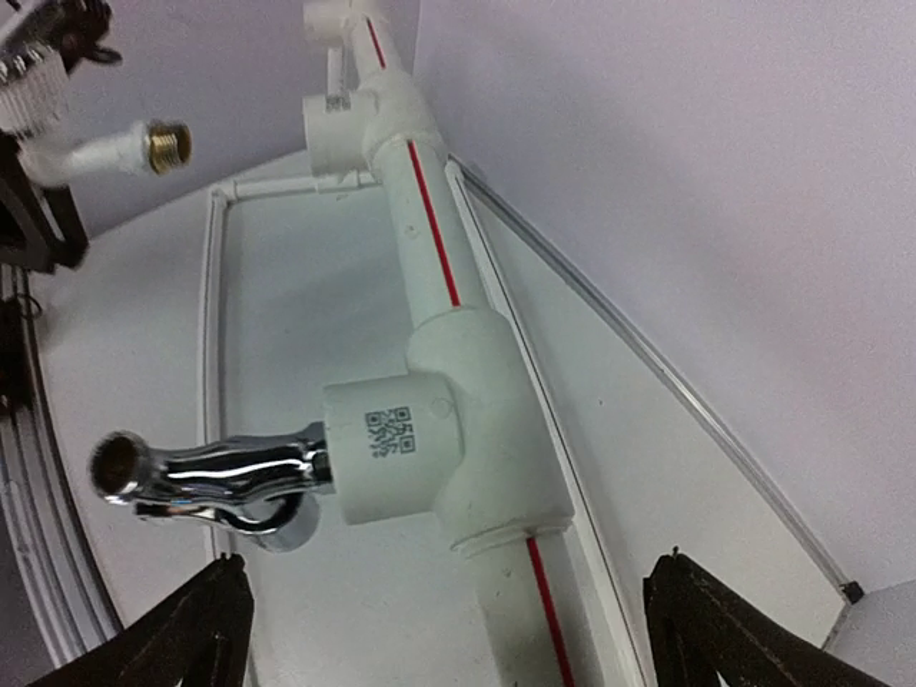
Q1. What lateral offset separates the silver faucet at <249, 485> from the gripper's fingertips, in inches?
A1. Left by 2.1 inches.

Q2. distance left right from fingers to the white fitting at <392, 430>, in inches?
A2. Left by 0.6 inches.

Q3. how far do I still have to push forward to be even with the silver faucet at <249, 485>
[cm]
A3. 2.8 centimetres.

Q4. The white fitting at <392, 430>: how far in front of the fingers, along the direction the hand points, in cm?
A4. 3.2 centimetres.

